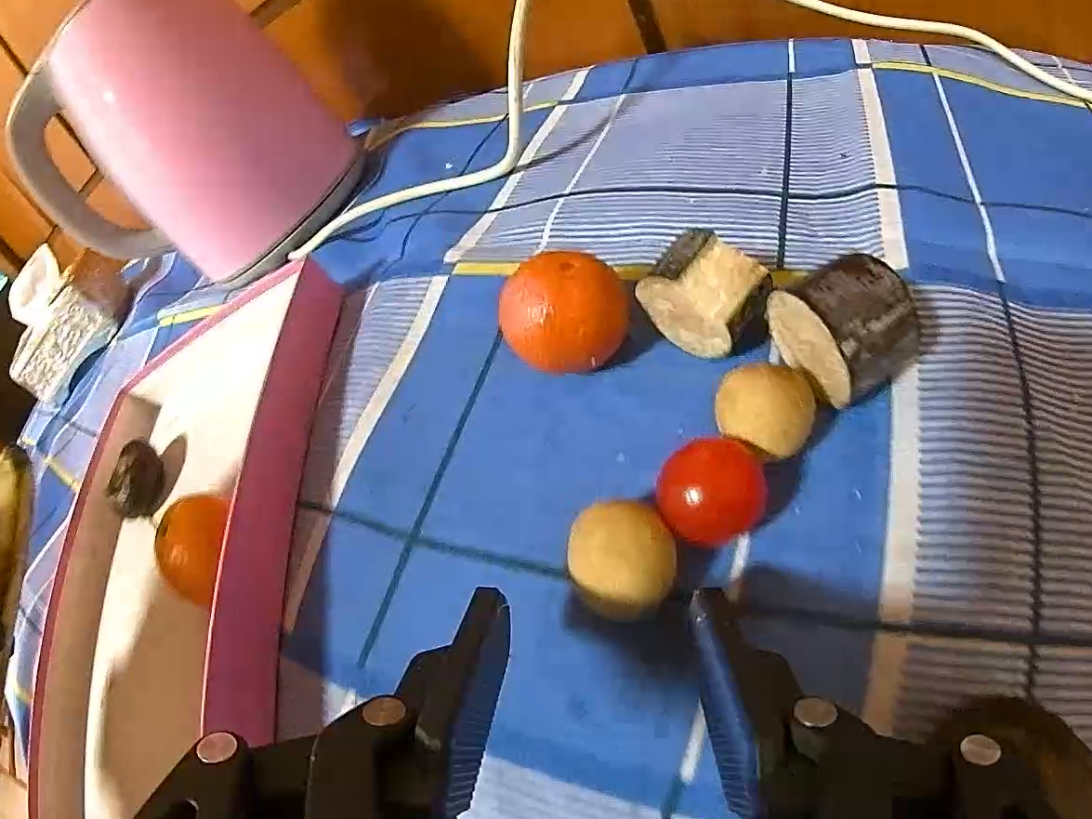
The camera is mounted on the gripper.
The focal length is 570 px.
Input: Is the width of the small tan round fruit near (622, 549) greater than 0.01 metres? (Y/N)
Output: Y
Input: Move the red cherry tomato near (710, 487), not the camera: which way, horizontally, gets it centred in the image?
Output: left
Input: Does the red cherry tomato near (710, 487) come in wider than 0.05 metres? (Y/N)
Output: N
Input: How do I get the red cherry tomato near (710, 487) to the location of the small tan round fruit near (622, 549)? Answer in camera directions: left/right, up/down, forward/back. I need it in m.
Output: left 0.020; down 0.014; back 0.002
